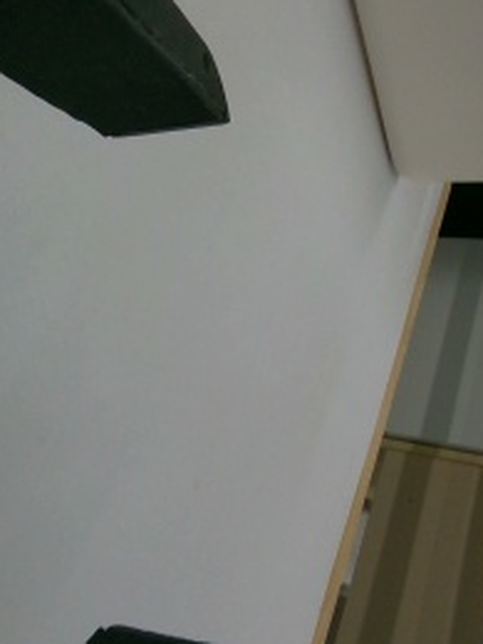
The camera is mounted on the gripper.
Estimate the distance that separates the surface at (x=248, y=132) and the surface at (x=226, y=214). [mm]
46
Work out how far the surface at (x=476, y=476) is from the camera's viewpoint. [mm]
1418
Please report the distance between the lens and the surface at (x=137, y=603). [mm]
227
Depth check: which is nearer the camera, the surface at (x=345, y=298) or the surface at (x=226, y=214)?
surface at (x=226, y=214)
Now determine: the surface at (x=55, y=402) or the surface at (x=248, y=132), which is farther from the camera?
surface at (x=248, y=132)
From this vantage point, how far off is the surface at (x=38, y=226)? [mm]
173
